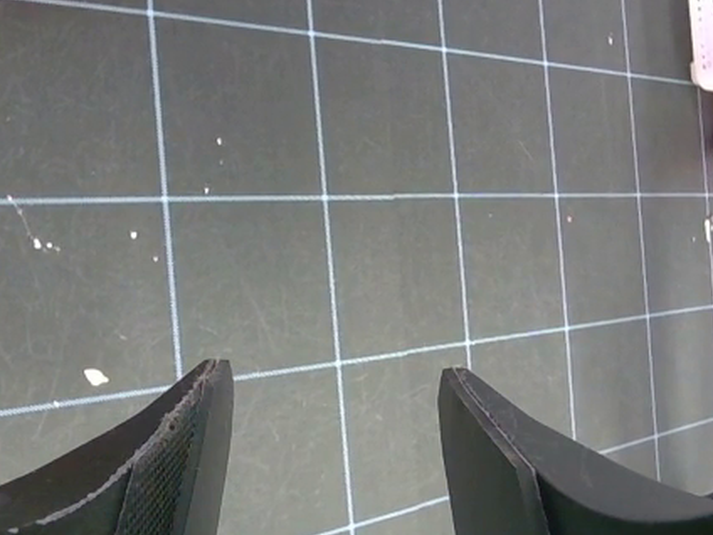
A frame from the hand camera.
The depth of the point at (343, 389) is seventeen inches.
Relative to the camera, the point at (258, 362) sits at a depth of sixteen inches.
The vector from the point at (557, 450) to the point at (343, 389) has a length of fourteen inches.
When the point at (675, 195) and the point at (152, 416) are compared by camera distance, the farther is the point at (675, 195).
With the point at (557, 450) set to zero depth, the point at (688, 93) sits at twenty-two inches.
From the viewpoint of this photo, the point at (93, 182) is fourteen inches away.
